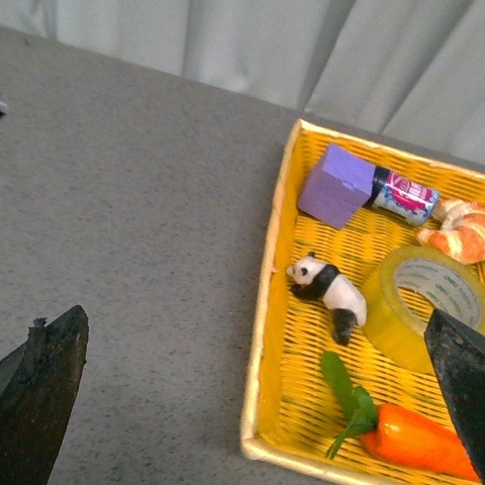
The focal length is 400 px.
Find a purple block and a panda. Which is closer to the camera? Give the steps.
Purple block: pixel (335, 189), depth ≈ 42.8 cm
Panda: pixel (320, 282), depth ≈ 36.7 cm
Comparison: 36.7 < 42.8
Closer: panda
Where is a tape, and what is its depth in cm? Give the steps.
Position in the image: (421, 270)
Endpoints: (367, 338), (475, 276)
Apparent span = √((475 − 367)² + (338 − 276)²) = 125 px
Physical span ≈ 12.2 cm
Distance from the camera = focal length × physical span / apparent span = 400 × 12.2 / 125 = 39.0 cm
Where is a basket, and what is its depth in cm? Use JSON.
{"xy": [291, 419], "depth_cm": 31.6}
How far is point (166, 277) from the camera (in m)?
0.392
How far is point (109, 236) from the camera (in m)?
0.410
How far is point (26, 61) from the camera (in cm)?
58.7
